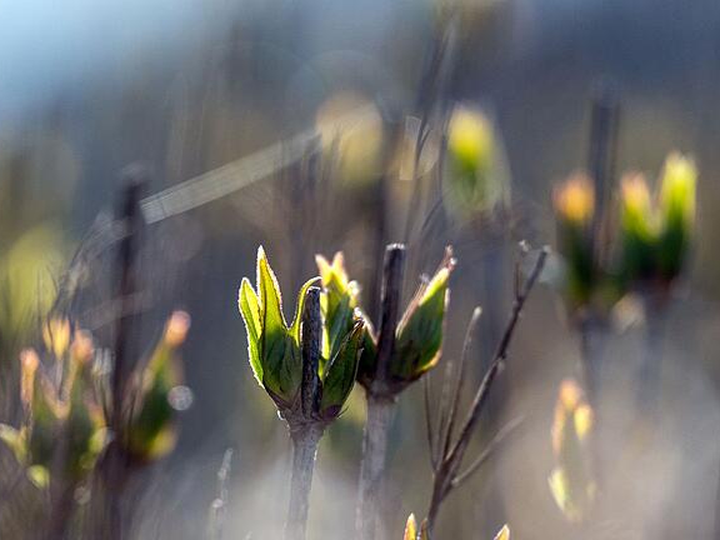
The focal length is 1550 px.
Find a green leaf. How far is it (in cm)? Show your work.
Position in the image: (275, 339)
Opposite edges: (260, 246), (286, 404)
Size in the image = √((286 − 260)² + (404 − 246)²) = 160 px
Actual size ≈ 2.3 cm
Depth = focal length × actual size / size in the image = 1550 × 2.3 / 160 = 22.3 cm
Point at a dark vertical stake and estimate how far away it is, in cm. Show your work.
Position in the image: (124, 336)
Opposite edges: (111, 536), (134, 171)
Size in the image = √((134 − 111)² + (536 − 171)²) = 366 px
Actual size ≈ 7.4 cm
Depth = focal length × actual size / size in the image = 1550 × 7.4 / 366 = 31.3 cm
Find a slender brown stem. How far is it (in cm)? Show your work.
Position in the image: (478, 408)
Opposite edges: (425, 530), (545, 248)
Size in the image = √((545 − 425)² + (530 − 248)²) = 306 px
Actual size ≈ 4.7 cm
Depth = focal length × actual size / size in the image = 1550 × 4.7 / 306 = 23.8 cm
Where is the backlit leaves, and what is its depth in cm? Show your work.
Position in the image: (571, 453)
Opposite edges: (570, 380), (574, 520)
Size in the image = √((574 − 570)² + (520 − 380)²) = 140 px
Actual size ≈ 2.7 cm
Depth = focal length × actual size / size in the image = 1550 × 2.7 / 140 = 29.9 cm
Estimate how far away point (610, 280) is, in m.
0.342
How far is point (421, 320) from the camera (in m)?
0.232
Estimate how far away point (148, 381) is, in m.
0.294
